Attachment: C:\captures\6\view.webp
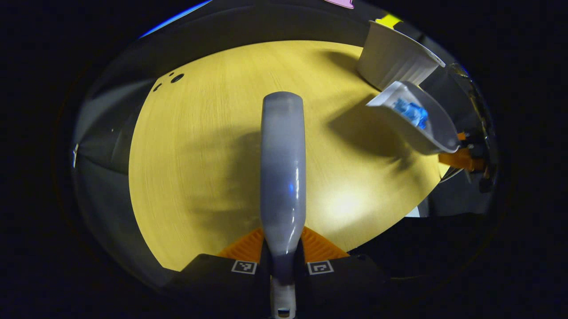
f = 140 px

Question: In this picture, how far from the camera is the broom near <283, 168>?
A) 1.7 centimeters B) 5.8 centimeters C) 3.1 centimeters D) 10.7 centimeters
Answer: D)

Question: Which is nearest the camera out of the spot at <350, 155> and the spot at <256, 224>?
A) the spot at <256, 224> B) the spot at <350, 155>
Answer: A)

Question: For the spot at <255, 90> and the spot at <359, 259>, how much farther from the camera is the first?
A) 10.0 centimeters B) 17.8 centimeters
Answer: B)

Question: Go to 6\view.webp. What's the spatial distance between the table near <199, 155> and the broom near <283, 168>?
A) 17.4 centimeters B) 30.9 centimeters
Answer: A)

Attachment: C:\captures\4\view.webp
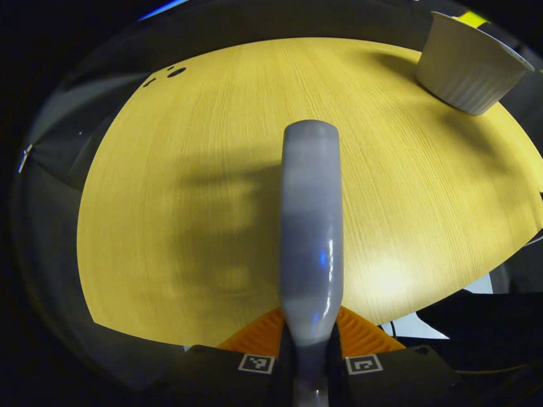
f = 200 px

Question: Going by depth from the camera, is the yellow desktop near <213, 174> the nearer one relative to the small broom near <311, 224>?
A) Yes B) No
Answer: B)

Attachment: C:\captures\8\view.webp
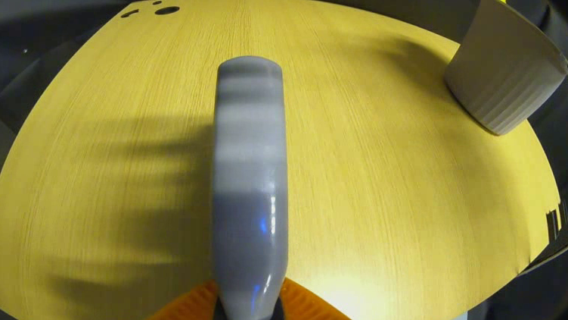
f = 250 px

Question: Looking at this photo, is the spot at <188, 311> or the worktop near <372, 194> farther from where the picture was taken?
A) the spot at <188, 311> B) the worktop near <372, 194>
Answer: B)

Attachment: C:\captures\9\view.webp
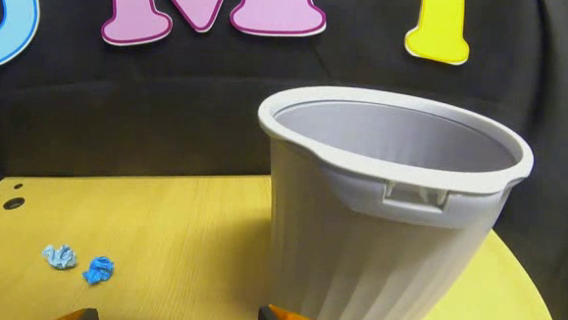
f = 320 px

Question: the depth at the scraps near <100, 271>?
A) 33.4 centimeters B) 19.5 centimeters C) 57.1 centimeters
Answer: A)

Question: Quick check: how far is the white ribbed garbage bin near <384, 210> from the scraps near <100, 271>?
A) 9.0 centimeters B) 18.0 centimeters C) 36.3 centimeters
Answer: C)

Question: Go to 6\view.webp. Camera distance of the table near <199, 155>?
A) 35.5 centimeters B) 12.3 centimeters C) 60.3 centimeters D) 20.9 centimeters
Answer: D)

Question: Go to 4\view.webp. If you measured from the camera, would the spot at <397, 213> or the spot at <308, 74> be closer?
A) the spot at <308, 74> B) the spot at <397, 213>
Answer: B)

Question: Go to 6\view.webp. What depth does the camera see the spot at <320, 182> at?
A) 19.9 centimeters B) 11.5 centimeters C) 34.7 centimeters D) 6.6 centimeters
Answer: A)

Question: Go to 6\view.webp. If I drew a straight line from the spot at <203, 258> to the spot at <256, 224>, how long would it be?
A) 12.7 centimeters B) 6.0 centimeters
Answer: A)

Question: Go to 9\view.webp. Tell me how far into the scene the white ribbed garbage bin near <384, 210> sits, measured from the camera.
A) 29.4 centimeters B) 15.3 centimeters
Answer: B)

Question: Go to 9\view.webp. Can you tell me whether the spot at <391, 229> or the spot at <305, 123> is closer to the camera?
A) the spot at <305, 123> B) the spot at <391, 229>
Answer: B)

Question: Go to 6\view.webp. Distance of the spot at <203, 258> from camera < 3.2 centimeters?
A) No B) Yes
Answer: A)

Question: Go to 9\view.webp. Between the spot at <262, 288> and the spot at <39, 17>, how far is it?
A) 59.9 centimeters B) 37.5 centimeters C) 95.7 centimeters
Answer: A)

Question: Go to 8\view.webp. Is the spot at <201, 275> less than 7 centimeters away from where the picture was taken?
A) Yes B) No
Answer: B)

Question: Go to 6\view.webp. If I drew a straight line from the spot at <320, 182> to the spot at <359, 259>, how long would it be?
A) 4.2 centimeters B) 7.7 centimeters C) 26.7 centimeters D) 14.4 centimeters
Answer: D)

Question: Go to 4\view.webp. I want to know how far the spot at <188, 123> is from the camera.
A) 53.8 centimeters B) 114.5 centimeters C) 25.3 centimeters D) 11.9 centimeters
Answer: C)

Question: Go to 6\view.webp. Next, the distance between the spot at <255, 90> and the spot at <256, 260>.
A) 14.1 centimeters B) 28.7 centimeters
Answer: B)

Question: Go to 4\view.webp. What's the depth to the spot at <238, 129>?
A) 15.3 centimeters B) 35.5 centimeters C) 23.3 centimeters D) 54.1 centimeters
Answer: C)

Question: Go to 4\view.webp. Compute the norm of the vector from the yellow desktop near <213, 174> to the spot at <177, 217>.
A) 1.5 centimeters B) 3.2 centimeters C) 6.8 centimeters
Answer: C)

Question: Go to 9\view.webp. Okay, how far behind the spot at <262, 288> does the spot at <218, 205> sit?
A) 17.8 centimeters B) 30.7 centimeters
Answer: A)

